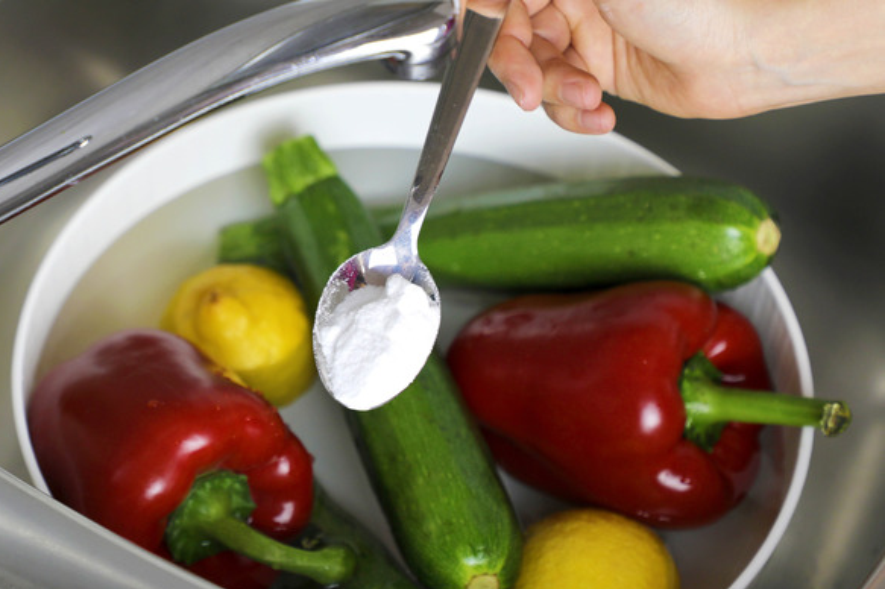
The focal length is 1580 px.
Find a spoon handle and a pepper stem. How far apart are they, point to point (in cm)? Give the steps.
Spoon handle: at (447, 123), depth ≈ 44.0 cm
Pepper stem: at (234, 532), depth ≈ 50.4 cm
Gap in the image plane ≈ 13.6 cm
Depth gap = 50.4 − 44.0 = 6.4 cm
Total distance = √(gap in the image plane² + depth gap²) = √(13.6² + 6.4²) = 15.0 cm
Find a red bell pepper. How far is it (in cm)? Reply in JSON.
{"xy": [627, 398], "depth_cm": 52.4}
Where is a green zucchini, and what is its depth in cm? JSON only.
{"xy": [576, 236], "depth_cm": 55.9}
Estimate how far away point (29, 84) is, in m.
0.636
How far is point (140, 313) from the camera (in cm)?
58.5
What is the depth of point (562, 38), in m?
0.592
